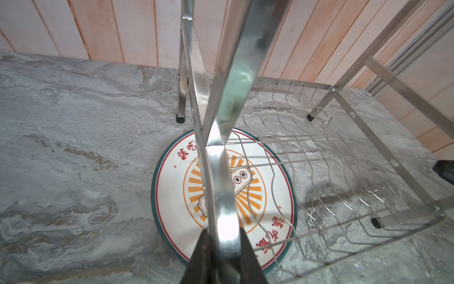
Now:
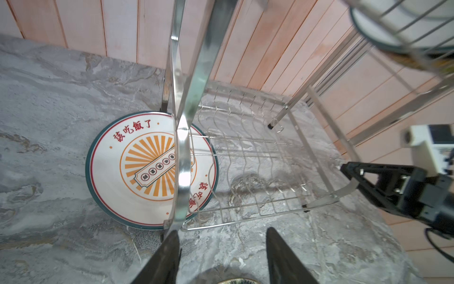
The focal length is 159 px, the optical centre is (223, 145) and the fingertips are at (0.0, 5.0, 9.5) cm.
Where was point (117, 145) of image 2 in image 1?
[181, 164]
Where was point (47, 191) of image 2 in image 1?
[121, 210]
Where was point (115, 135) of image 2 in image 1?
[179, 152]
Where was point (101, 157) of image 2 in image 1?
[166, 177]
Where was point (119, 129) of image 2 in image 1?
[183, 145]
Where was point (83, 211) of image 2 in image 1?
[157, 233]
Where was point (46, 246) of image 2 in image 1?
[126, 274]
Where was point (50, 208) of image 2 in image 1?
[126, 229]
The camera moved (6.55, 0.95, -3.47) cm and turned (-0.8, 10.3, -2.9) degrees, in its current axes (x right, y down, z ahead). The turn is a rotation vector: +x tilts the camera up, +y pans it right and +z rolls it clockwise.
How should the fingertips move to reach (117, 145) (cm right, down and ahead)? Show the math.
Same point in image 1: (181, 164)
Lens distortion: small
With the camera's turn undone = (181, 164) rotated by (0.8, -10.3, 2.9) degrees = (148, 160)
Disparity in x = 148 - 117 = 31 px
Pixels from centre = 148 - 223 = -75 px
Depth = (focal length * move right - pixels from centre * move ahead) / disparity = (159 * 6.55 - (-75) * (-3.47)) / 31 = (1041.45 - 260.25) / 31 = 781.2 / 31 = 25.2 cm
Right of the camera = (x - centre x) * depth / focal length = (117 - 223) * 25.2 / 159 = -16.8 cm
Down from the camera = (y - centre y) * depth / focal length = (145 - 145) * 25.2 / 159 = 0.0 cm
Offset = (right, down, depth) - fingertips = (-16.8, 0.0, 25.2) - (0.0, 5.0, 9.5) = (-16.8, -5.0, 15.7) cm
Would the fingertips close on that exact spot? no
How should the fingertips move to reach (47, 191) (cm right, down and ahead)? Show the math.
Same point in image 1: (121, 210)
Lens distortion: small
With the camera's turn undone = (121, 210) rotated by (0.8, -10.3, 2.9) degrees = (72, 210)
Disparity in x = 72 - 47 = 25 px
Pixels from centre = 72 - 223 = -151 px
Depth = (focal length * move right - pixels from centre * move ahead) / disparity = (159 * 6.55 - (-151) * (-3.47)) / 25 = (1041.45 - 523.97) / 25 = 517.48 / 25 = 20.7 cm
Right of the camera ~ -22.9 cm
Down from the camera ~ 5.6 cm
Offset = (right, down, depth) - fingertips = (-22.9, 5.6, 20.7) - (0.0, 5.0, 9.5) = (-22.9, 0.6, 11.2) cm
Would the fingertips close on that exact spot? no
